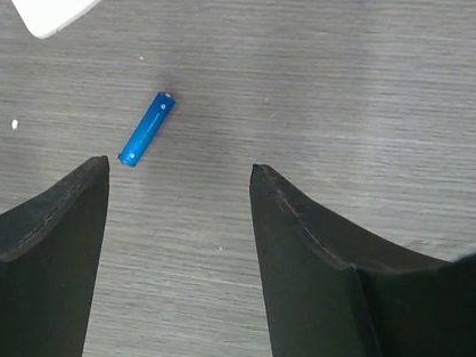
<question>If we only count the gripper's forward direction, how far is the blue battery from the fingertips, in inches?</question>
<answer>approximately 2.8 in</answer>
<question>What's the left-right separation from the fingertips to the blue battery, in inches?</question>
<answer>left 0.4 in</answer>
